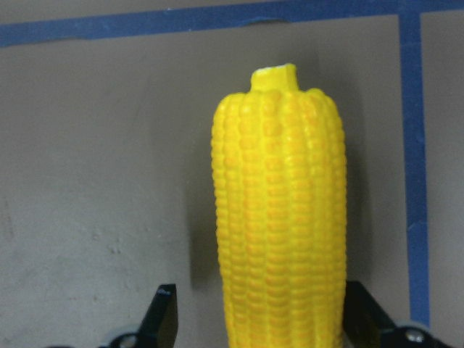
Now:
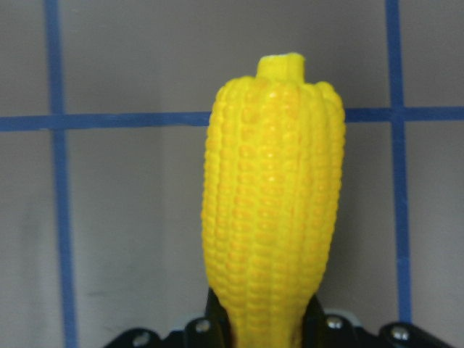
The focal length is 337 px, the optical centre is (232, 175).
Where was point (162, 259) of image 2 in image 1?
[62, 242]
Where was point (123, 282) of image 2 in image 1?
[12, 277]
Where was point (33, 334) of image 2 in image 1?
out of view
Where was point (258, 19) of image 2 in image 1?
out of view
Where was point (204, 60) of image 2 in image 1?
out of view
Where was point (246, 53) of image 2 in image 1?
out of view
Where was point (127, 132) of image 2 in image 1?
out of view
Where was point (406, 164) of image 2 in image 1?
[422, 80]
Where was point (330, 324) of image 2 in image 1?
on the gripper
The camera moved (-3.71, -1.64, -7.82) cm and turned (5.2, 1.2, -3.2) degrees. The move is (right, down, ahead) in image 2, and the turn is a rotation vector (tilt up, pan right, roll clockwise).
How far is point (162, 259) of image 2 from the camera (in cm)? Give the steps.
Same point in image 1: (62, 242)
Lens distortion: small
Without the rotation = (62, 242) rotated by (-5.2, -1.2, 3.2) degrees = (45, 265)
Shift in x = 45 − 162 = -117 px
Pixels from centre = 45 − 232 = -187 px
Depth = (focal length × move right − pixels from centre × move ahead) / shift = (337 × (-3.71) − (-187) × (-7.82)) / (-117) = (-1250.27 − 1462.34) / (-117) = -2712.61 / (-117) = 23.2 cm
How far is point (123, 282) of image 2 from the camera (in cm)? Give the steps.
Same point in image 1: (12, 277)
Lens distortion: small
Without the rotation = (12, 277) rotated by (-5.2, -1.2, 3.2) degrees = (-12, 300)
Shift in x = -12 − 123 = -135 px
Pixels from centre = -12 − 232 = -244 px
Depth = (focal length × move right − pixels from centre × move ahead) / shift = (337 × (-3.71) − (-244) × (-7.82)) / (-135) = (-1250.27 − 1908.08) / (-135) = -3158.35 / (-135) = 23.4 cm
